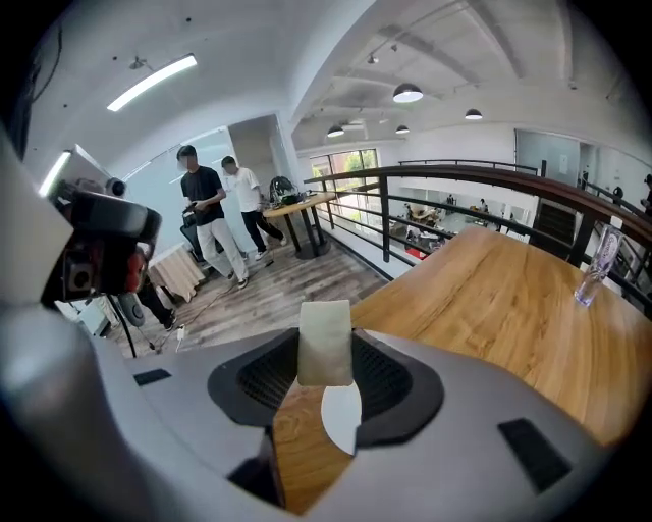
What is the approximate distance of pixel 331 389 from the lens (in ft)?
0.647

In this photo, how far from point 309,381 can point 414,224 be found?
118.9cm

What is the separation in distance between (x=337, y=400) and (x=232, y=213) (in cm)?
303.8

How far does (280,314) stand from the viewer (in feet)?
4.513

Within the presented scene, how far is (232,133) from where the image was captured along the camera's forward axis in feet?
7.106

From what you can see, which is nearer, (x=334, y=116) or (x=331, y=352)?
(x=331, y=352)

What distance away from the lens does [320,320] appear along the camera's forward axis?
0.338 ft

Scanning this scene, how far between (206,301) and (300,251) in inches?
61.50

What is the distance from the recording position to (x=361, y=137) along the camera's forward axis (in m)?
4.797

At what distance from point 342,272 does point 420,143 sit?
6.795 meters

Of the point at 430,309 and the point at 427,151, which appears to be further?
the point at 427,151

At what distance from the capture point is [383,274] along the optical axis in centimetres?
144.7

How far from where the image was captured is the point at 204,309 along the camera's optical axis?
1.655m

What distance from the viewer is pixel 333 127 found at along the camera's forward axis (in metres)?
3.987

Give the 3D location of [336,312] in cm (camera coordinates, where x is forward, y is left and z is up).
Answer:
(10.5, -0.7, -4.0)

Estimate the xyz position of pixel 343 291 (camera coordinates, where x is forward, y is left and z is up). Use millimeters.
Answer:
(1445, -163, -332)

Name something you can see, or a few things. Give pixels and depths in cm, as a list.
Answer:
- railing (458, 176): 59.7 cm

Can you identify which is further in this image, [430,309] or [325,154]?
[325,154]
